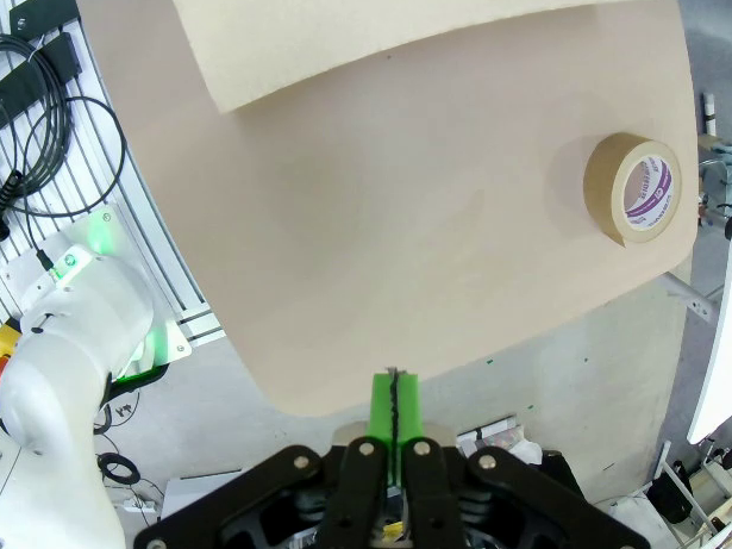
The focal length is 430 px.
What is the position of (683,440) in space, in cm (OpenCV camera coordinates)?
(252.6, 130.8, 251.1)

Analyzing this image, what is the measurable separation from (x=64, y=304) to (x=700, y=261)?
8.054ft

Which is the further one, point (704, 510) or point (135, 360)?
point (704, 510)

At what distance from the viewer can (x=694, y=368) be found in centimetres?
211.8

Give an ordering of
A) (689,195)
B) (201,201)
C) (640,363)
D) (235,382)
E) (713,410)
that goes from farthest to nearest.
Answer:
1. (640,363)
2. (235,382)
3. (713,410)
4. (689,195)
5. (201,201)

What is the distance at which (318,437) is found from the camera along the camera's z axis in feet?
6.009

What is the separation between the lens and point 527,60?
1.110 feet

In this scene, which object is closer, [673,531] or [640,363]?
[640,363]

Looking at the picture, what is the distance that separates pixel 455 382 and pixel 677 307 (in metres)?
1.315

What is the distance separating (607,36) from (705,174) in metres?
1.019

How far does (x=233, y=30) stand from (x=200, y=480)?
210.3 cm

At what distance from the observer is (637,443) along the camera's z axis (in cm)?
233.7

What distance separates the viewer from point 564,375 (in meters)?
1.860

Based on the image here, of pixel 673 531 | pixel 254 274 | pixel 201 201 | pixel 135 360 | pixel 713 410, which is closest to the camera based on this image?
pixel 201 201

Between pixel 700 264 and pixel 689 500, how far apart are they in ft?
6.397

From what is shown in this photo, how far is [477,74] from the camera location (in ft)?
1.114

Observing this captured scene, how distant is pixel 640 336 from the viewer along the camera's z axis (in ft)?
6.104

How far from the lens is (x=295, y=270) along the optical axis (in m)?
0.392

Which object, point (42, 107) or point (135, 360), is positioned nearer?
point (42, 107)

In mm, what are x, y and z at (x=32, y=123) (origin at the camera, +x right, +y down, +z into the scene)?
(-429, -196, 400)

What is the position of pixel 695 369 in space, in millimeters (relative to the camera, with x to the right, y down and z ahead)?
(2159, 617, 2134)

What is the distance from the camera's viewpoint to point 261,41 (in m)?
0.212

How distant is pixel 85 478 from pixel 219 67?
0.355m
